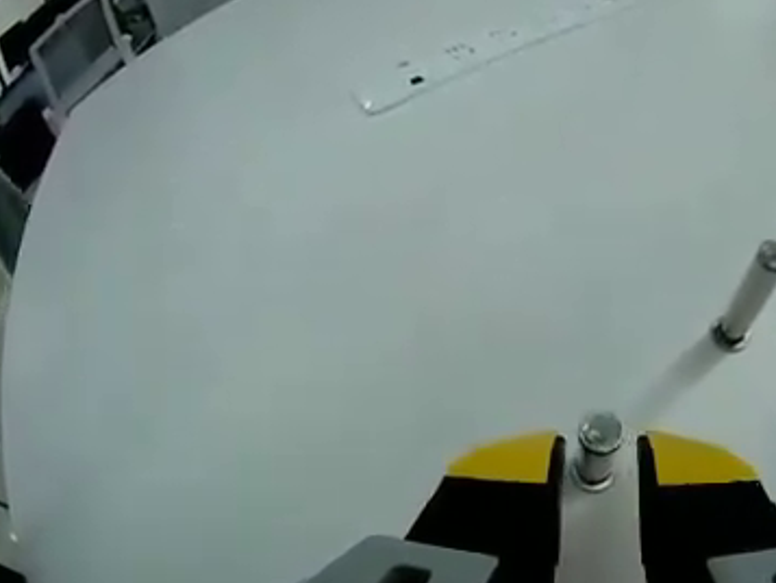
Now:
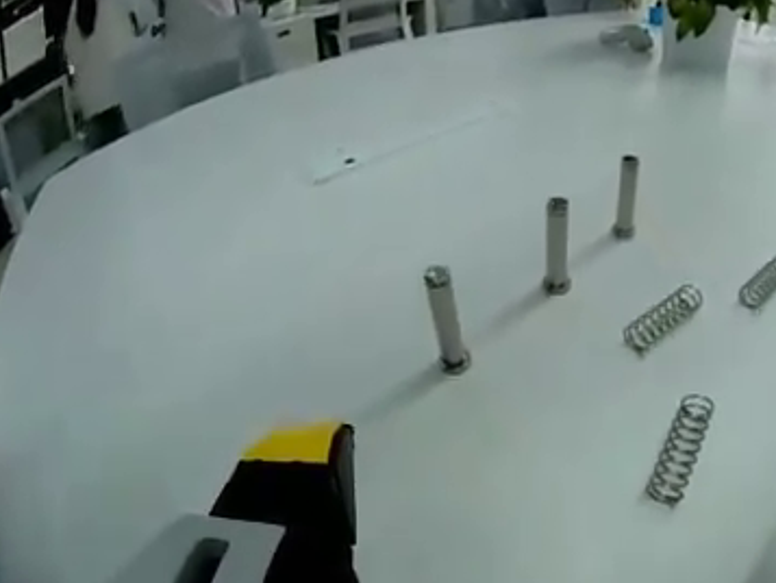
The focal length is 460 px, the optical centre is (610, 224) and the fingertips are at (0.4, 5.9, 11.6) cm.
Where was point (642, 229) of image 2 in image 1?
out of view
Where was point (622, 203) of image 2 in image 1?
out of view
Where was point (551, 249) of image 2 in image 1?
[730, 301]
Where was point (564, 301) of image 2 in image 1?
[740, 359]
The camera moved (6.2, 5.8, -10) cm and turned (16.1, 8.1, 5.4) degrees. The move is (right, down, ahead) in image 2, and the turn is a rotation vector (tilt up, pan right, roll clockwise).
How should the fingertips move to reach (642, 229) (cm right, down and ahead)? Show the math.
Match in image 1: out of view, so can't triangulate
Depth by eye ≈ 33.6 cm
Right of the camera = (x - centre x) · depth / focal length = (642 - 610) · 33.6 / 460 = 2.3 cm
Down from the camera = (y - centre y) · depth / focal length = (229 - 224) · 33.6 / 460 = 0.4 cm
From the fingertips = (right, down, depth) - fingertips = (2.3, 0.4, 33.6) - (0.4, 5.9, 11.6) = (1.9, -5.5, 22.0) cm
Between the fingers? no
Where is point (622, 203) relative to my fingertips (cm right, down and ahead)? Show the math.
Match in image 1: out of view, so can't triangulate
Depth by eye ≈ 31.2 cm
Right of the camera = (x - centre x) · depth / focal length = (622 - 610) · 31.2 / 460 = 0.8 cm
Down from the camera = (y - centre y) · depth / focal length = (203 - 224) · 31.2 / 460 = -1.4 cm
From the fingertips = (right, down, depth) - fingertips = (0.8, -1.4, 31.2) - (0.4, 5.9, 11.6) = (0.4, -7.3, 19.6) cm
Between the fingers? no
